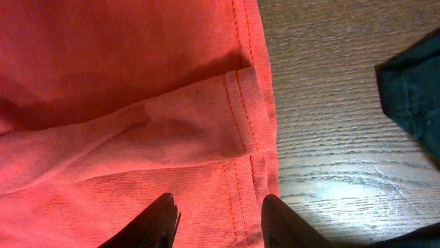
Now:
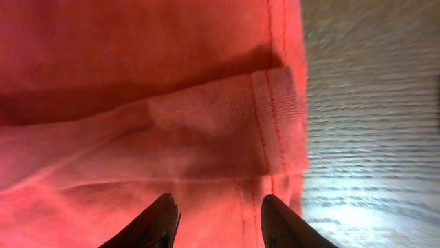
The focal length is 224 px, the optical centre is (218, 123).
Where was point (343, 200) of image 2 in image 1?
[313, 175]
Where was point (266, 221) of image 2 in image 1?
on the gripper
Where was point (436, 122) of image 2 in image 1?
[379, 104]
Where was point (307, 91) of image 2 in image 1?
[273, 85]
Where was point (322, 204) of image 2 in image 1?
[296, 180]
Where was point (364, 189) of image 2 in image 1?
[329, 164]
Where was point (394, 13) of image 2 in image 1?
[334, 20]
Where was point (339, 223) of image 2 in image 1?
[312, 196]
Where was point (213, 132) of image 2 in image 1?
[199, 124]
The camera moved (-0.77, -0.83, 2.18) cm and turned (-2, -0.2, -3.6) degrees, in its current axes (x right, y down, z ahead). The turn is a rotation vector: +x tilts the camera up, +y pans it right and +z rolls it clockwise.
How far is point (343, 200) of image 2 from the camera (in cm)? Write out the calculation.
In image 1: (313, 175)
Lens distortion: small
Without the rotation = (313, 175) rotated by (2, 0.2, 3.6) degrees = (310, 173)
Parallax in x = 310 - 343 = -33 px
Pixels from centre = 310 - 218 = 92 px
Depth = (focal length · move right - pixels from centre · move ahead) / parallax = (224 · (-0.77) - 92 · 2.18) / (-33) = (-172.48 - 200.56) / (-33) = -373.04 / (-33) = 11.3 cm
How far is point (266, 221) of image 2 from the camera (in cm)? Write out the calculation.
In image 1: it moves with the camera, so can't triangulate
Depth by eye ≈ 9.1 cm
